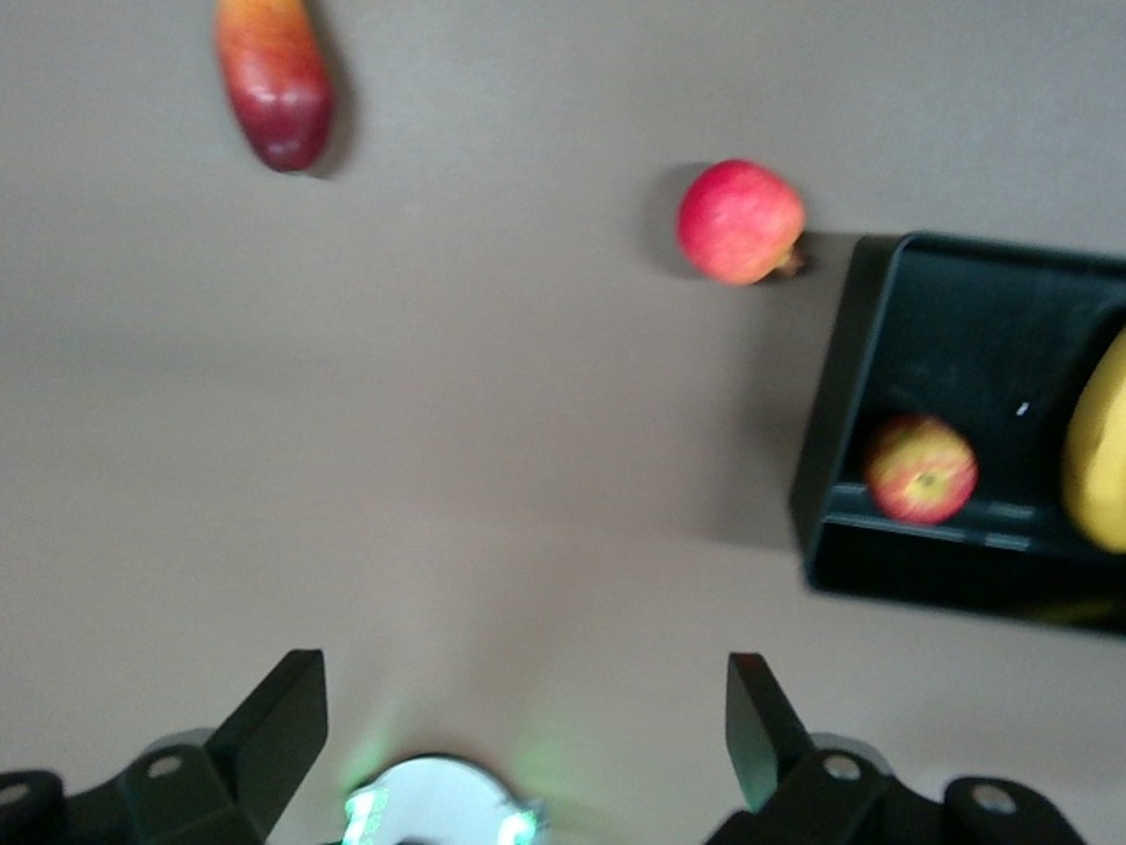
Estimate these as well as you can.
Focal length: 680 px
With the camera at the origin and axes x right, y down, z forward, what are the coordinates of the banana in cm?
(36.8, 1.4, 46.9)
Give me the signed offset of the apple from the camera along each of the axes x right, y down, z forward, in cm.
(23.7, 2.5, 45.8)
